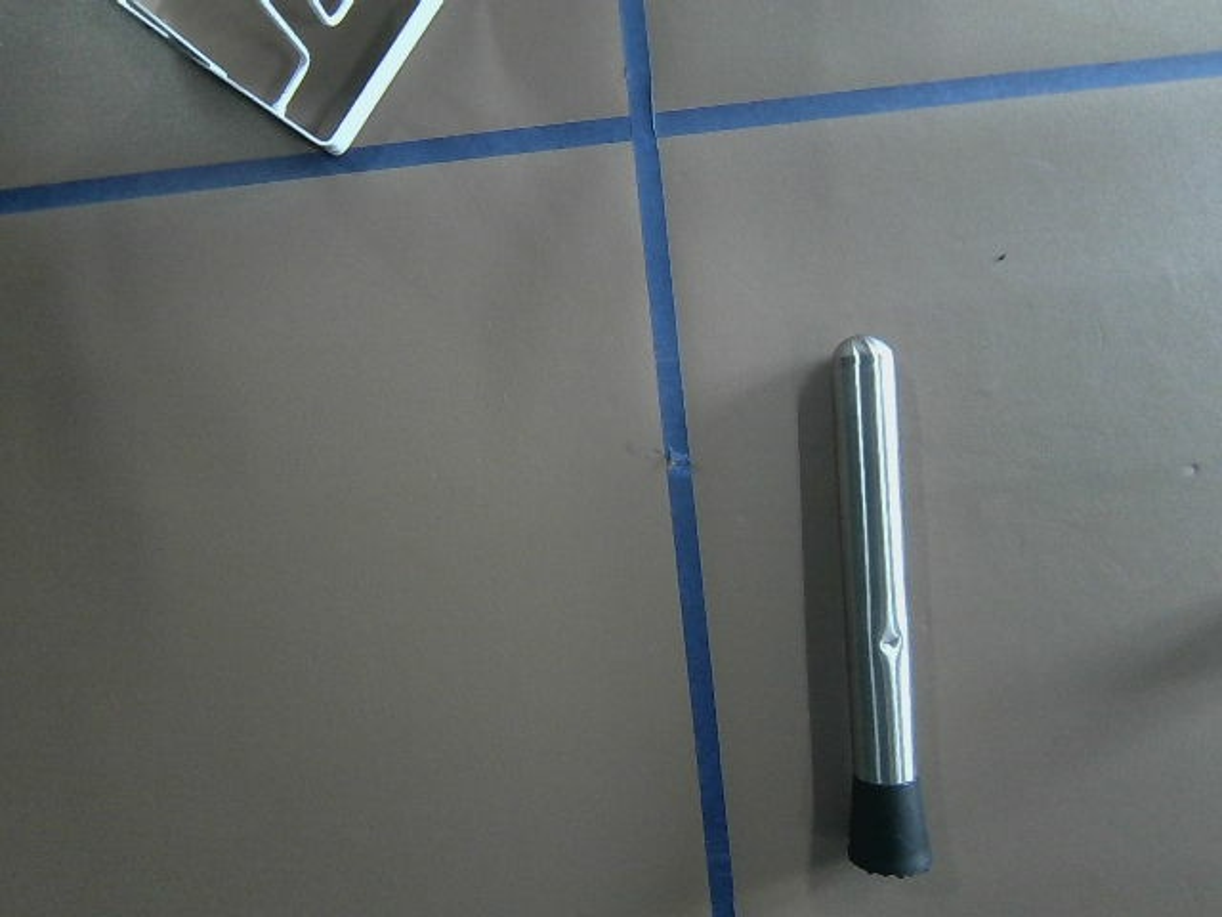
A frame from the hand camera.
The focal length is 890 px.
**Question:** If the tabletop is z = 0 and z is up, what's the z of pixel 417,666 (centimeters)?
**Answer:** ~0.0 cm.

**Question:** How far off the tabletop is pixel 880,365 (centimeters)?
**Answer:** ~1.6 cm.

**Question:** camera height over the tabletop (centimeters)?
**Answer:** ~36.1 cm.

